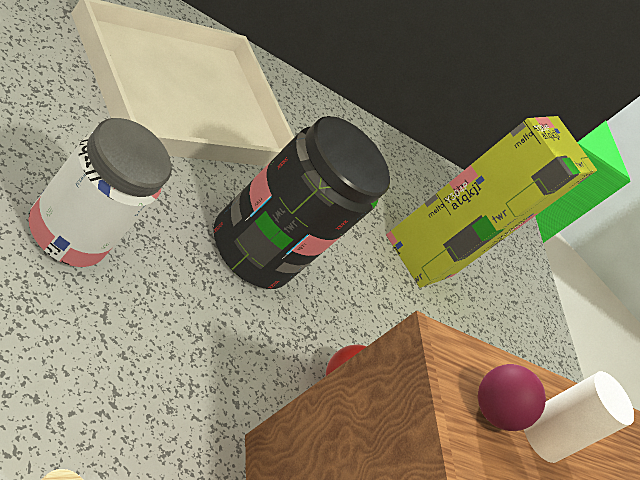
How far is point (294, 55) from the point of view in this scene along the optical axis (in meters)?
1.099

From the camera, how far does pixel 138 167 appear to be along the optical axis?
58.5 cm

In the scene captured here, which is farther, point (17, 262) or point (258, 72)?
point (258, 72)

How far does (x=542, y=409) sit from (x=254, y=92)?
528mm

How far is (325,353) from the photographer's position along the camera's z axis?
2.522 ft

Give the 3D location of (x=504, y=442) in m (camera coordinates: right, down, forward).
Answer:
(0.112, 0.123, 0.529)

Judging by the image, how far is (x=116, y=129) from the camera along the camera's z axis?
592 mm

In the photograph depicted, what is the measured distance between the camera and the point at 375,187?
69.1 centimetres

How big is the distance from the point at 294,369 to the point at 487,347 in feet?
0.675

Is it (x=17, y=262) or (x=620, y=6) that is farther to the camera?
(x=620, y=6)

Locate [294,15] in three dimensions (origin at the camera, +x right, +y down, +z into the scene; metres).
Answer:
(-0.031, -0.274, 1.055)

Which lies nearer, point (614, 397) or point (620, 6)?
point (614, 397)

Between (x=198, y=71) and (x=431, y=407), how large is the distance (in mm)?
504

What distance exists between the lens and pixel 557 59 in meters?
1.126

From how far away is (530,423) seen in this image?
0.513 m

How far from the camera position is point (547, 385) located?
601 mm

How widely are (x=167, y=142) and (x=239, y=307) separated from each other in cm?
16.2
